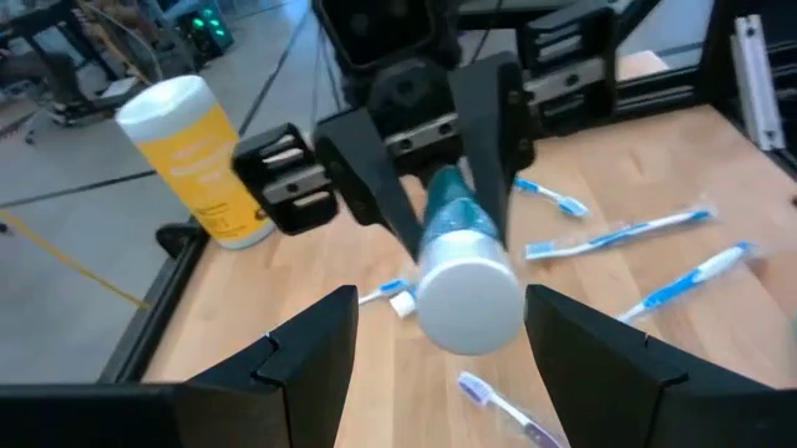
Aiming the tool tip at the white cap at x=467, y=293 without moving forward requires 3 mm to the right and 15 mm up.
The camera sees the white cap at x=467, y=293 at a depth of 83 mm.
